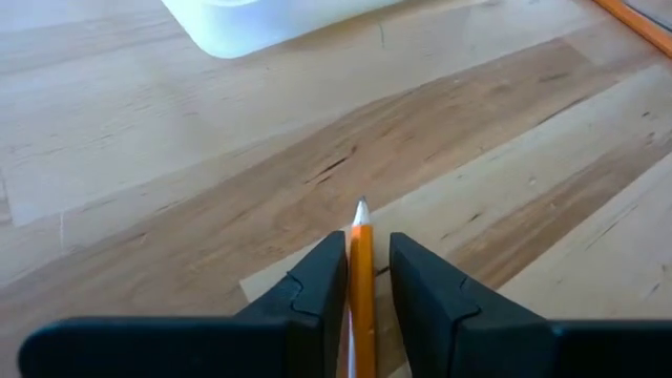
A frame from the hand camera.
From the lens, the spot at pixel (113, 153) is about 0.101 m away.
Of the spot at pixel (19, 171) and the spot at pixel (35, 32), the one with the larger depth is the spot at pixel (35, 32).
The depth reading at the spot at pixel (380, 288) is 0.096 m.
